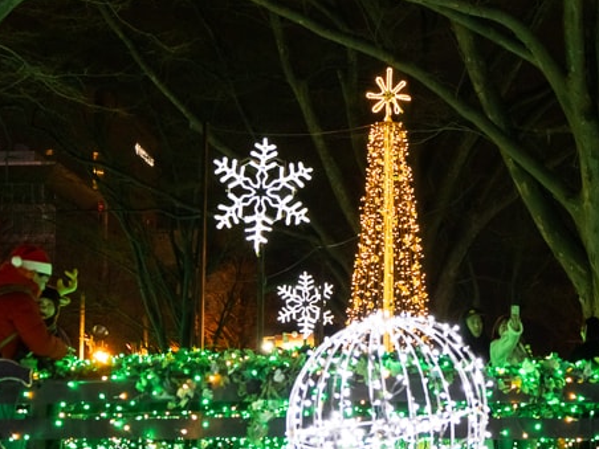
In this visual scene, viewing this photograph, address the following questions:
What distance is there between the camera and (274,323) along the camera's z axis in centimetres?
7350

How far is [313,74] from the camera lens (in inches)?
1285

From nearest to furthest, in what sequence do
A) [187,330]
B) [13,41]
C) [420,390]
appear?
[420,390]
[13,41]
[187,330]

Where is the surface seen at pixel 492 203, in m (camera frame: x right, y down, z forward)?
(3.73, -0.41, 32.92)

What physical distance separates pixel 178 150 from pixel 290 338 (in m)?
19.0

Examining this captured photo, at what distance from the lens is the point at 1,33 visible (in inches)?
1037

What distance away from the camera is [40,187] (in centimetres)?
7829

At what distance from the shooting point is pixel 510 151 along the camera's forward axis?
79.6 feet

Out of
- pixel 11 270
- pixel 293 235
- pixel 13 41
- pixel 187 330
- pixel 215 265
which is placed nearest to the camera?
pixel 11 270

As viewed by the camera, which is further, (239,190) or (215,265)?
(215,265)

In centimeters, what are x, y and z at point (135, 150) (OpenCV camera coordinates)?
(-741, -337, 7788)

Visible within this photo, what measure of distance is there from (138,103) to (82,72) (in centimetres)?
675

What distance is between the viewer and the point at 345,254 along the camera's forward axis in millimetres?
34316

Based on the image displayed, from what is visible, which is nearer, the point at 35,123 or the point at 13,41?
the point at 13,41

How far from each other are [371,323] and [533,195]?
49.2 feet

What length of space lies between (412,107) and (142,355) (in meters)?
16.0

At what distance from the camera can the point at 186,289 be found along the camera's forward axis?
40.7 meters

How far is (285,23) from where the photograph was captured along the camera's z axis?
31.8 m

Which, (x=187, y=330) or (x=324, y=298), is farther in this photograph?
(x=324, y=298)

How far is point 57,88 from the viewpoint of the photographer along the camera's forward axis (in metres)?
23.7

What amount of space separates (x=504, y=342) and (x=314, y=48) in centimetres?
1343

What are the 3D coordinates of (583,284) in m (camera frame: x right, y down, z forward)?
(3.98, 0.83, 23.73)

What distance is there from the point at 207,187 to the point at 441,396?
63.5ft
